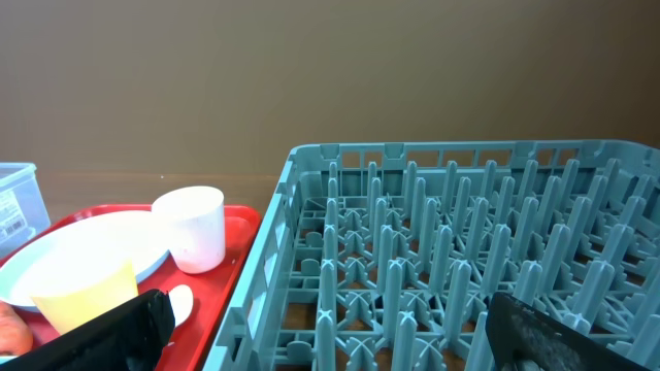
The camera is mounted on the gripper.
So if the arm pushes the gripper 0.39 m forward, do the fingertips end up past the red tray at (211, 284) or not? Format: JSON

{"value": true}

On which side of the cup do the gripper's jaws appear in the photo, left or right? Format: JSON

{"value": "right"}

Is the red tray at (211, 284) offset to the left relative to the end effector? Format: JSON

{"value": true}

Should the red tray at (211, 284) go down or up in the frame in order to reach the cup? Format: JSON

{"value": "up"}

